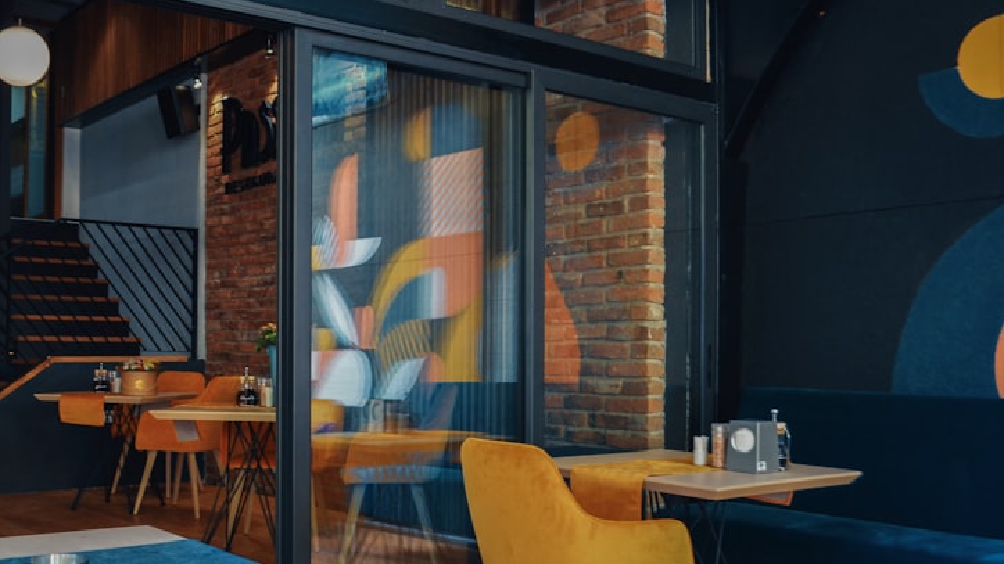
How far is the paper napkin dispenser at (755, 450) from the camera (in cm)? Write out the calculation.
Endpoints: (726, 446), (778, 446)
Real span ≈ 18.1 cm
Span in pixels = 778 - 726 = 52 px
Focal length ≈ 1060 px
Distance = focal length * real span / span in pixels = 1060 * 18.1 / 52 = 369.0 cm
